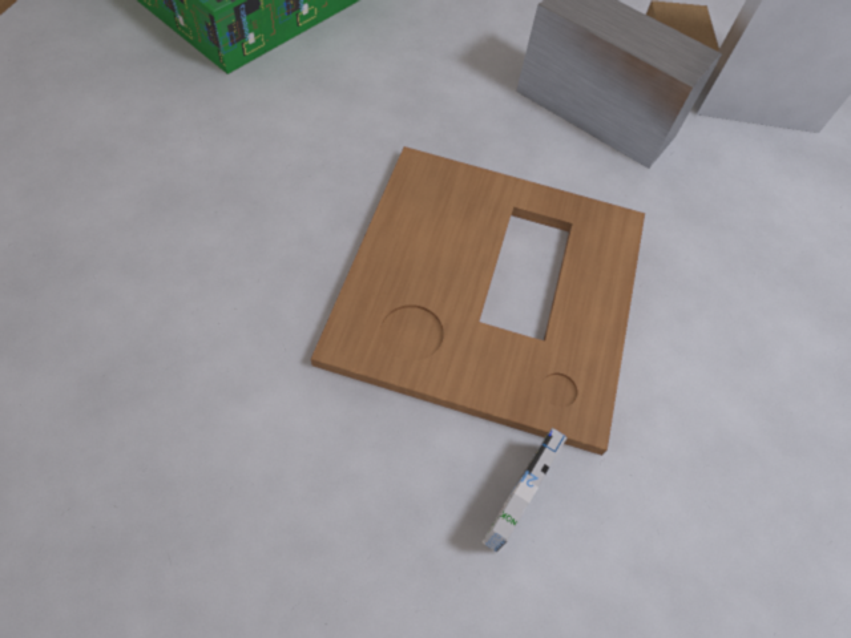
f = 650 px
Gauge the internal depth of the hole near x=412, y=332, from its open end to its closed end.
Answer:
roughly 4 mm
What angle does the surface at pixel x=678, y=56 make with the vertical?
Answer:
roughly 90 degrees
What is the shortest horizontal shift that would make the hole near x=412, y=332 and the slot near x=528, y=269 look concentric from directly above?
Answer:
roughly 105 mm
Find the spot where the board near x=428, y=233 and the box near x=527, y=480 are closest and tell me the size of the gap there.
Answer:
roughly 6 mm
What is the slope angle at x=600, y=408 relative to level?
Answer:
roughly 0 degrees
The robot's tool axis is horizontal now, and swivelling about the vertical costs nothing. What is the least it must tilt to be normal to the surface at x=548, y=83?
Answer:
roughly 0 degrees
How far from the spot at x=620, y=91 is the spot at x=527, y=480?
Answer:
roughly 336 mm
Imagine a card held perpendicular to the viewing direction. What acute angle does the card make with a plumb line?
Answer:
roughly 60 degrees
